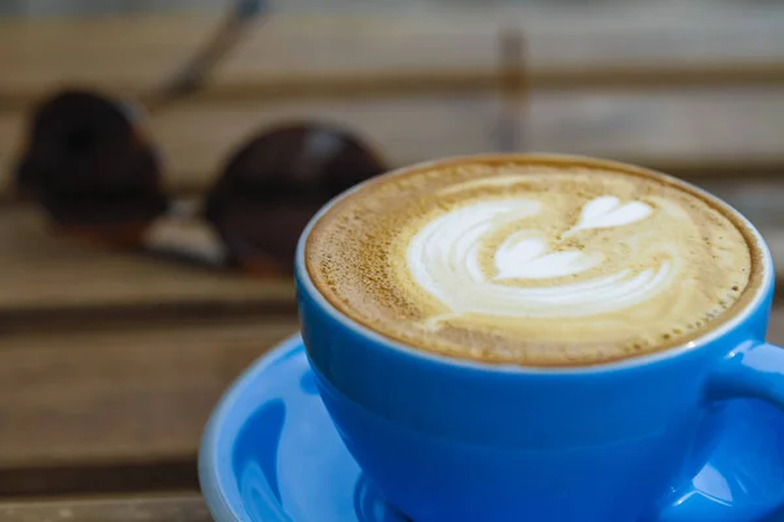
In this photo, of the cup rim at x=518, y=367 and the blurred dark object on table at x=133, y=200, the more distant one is the blurred dark object on table.
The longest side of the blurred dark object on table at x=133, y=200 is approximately 12.2 centimetres.
